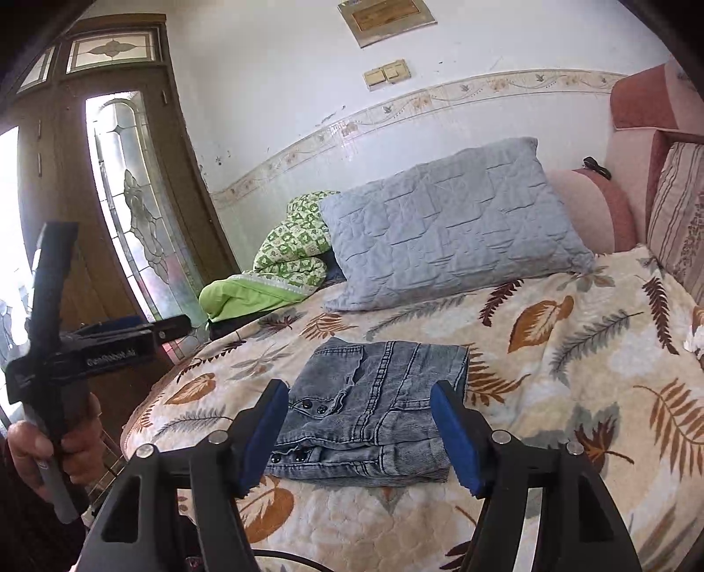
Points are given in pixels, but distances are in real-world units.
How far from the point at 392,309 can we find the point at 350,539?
0.490 meters

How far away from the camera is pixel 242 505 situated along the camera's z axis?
0.256 metres

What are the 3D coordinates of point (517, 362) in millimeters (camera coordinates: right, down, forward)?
(232, 75, 338)

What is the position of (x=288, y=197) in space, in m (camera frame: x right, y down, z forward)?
(-0.316, -0.521, 1.141)

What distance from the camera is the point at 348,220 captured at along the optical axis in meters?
0.702

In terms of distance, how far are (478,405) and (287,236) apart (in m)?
0.751

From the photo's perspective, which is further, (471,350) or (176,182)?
(176,182)

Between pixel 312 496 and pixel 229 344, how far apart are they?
1.917 feet

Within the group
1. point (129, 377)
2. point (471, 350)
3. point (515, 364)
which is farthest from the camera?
point (129, 377)

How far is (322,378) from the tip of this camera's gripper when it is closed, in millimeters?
263

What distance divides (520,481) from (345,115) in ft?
3.778

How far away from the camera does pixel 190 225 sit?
1117mm

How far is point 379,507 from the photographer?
21.9 centimetres

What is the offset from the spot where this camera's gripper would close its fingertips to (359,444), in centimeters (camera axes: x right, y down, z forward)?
(0.1, 9.6, 11.7)

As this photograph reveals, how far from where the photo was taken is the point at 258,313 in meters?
0.785

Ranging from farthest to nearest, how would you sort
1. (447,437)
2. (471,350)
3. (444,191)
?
(444,191)
(471,350)
(447,437)

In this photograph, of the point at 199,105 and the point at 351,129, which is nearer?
the point at 351,129

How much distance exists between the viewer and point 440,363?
333 mm

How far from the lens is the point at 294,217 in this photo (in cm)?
90.3

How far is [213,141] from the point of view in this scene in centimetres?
112.0

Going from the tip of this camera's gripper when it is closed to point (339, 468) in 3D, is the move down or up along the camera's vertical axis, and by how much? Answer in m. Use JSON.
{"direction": "down", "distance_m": 0.125}

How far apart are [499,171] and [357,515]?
708 millimetres

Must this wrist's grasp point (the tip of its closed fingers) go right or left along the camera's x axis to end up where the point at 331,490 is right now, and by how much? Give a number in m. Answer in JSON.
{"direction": "left", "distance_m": 0.029}

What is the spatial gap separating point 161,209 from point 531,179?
1429 millimetres

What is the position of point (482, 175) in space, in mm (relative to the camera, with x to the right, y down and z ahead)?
(302, -325, 542)

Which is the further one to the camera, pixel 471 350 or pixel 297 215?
pixel 297 215

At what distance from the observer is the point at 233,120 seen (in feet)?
3.365
